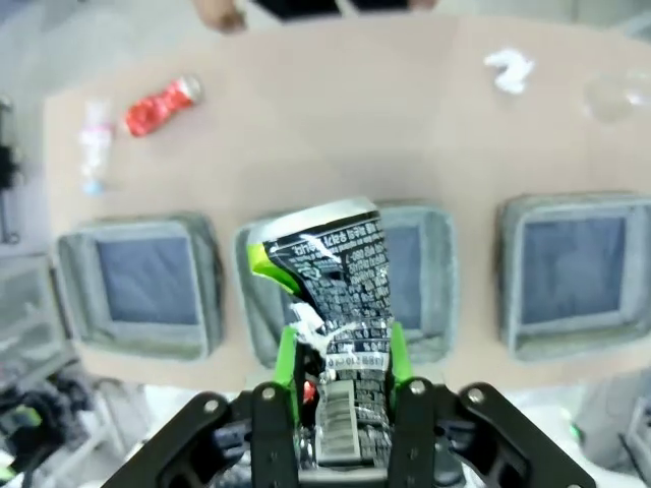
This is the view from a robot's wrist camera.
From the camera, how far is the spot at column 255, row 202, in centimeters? about 54.9 centimeters
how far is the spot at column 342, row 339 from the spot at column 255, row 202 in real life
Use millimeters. about 454 millimeters
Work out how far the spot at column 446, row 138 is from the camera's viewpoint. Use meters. about 0.488 meters
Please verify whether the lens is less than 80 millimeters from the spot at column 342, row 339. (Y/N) N
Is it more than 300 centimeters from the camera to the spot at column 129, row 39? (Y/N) N
